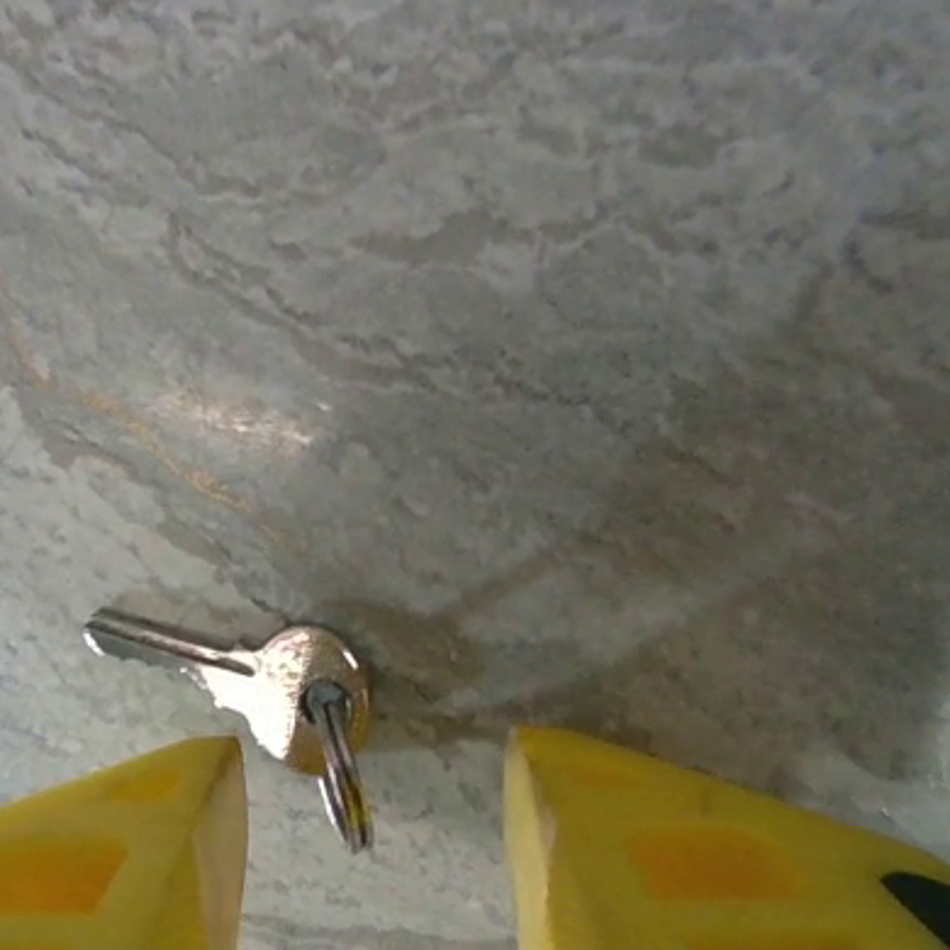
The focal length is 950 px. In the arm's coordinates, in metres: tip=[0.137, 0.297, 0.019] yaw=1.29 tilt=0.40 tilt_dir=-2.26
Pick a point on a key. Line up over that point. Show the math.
Key: pixel (237, 668)
Going straight down, the gripper lands at: (395, 745)
Gap right in the picture ≈ -0.017 m
Gap up in the picture ≈ 0.006 m
Picture right, in the arm's axes = (cos(yaw), sin(yaw)) = (cos(1.29), sin(1.29)) = (0.277, 0.961)
Picture up, in the arm's axes = (-sin(yaw), cos(yaw)) = (-0.961, 0.277)
Move = gap right * picture right + gap up * picture up = -0.017 * (0.277, 0.961) + 0.006 * (-0.961, 0.277) = (-0.010, -0.015) m
New position = tip + move = (0.137, 0.297) + (-0.010, -0.015) = (0.127, 0.282) m
Length of the move = sqrt((-0.010)^2 + (-0.015)^2) = 0.018 m
Lined up before moving (within 0.02 m)? 0.018 < 0.02, so yes
